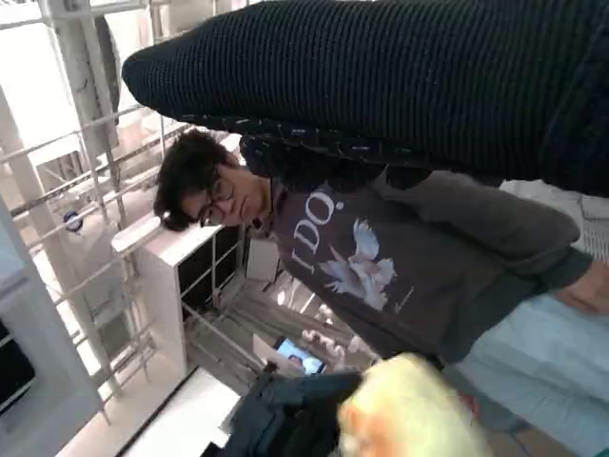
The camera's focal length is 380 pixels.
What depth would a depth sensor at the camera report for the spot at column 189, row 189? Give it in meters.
0.738 m

